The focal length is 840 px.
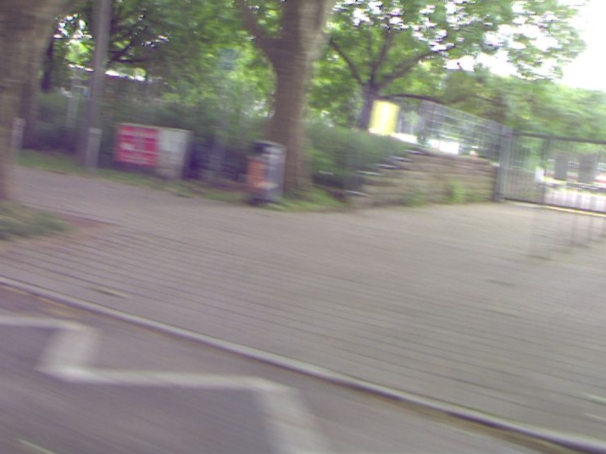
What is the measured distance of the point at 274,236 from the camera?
36.8 ft

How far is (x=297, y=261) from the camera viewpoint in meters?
9.55

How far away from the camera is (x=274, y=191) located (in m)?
14.3

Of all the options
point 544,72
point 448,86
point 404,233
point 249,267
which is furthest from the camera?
point 544,72

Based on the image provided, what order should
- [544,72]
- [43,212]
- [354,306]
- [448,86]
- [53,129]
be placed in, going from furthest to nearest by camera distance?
[544,72], [448,86], [53,129], [43,212], [354,306]

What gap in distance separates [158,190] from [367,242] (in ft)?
16.5

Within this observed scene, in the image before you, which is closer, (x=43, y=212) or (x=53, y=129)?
(x=43, y=212)

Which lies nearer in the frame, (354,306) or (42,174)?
(354,306)

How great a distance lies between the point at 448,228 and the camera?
15.2 meters

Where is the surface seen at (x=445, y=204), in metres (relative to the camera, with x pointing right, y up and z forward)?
(3.58, 0.56, 21.37)

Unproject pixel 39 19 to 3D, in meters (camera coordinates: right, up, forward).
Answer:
(-3.13, 2.37, 9.63)

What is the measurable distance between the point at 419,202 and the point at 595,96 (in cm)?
1186

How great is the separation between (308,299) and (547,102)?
70.3ft

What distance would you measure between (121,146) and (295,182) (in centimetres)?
472

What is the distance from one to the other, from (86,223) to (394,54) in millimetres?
25667

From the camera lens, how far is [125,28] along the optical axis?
1406 inches

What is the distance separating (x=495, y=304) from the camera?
852 cm

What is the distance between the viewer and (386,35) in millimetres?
30778

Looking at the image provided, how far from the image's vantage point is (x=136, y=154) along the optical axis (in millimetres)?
17984

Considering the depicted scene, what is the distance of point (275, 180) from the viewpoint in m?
14.3

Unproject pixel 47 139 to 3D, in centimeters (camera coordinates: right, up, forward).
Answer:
(-630, 208, 2019)

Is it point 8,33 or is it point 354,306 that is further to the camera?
point 8,33

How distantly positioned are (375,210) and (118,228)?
7.74 metres
